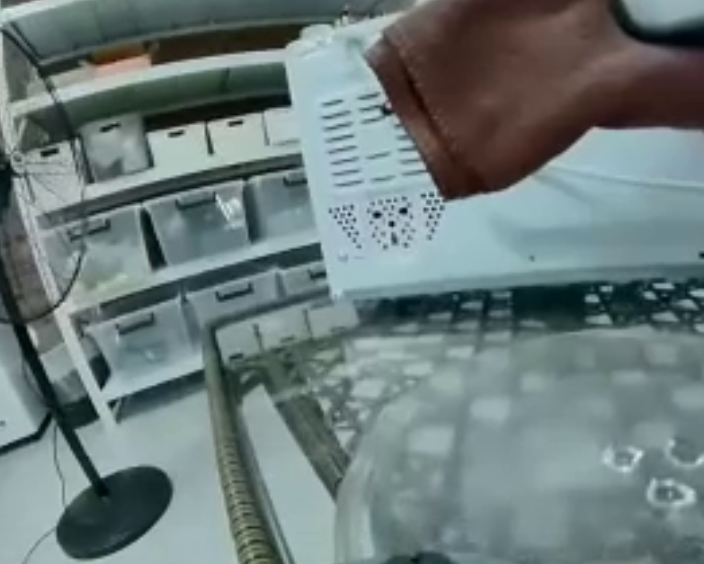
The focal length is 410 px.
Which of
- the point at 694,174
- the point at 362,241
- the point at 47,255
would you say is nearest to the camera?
the point at 694,174

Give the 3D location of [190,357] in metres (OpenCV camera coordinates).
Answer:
(-0.781, 0.342, 1.903)

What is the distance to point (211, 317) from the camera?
1.878m

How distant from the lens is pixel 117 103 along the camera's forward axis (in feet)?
5.968

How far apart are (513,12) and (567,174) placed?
20.2 centimetres

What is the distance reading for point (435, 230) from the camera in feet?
1.161

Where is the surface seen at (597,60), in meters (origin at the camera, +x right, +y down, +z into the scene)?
(0.081, -0.081, 0.122)

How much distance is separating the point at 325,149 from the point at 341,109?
0.124 feet

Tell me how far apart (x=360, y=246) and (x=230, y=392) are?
0.173 m

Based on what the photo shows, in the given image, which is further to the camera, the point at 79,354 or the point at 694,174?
the point at 79,354

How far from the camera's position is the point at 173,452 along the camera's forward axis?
1453 millimetres

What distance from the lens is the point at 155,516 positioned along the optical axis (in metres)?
1.079

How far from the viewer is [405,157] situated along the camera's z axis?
345 mm

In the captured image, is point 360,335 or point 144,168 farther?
point 144,168

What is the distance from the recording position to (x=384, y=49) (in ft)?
0.475

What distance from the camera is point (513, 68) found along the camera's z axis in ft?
0.434

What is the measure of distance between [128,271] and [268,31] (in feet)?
5.349

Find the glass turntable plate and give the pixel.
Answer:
[635, 492]
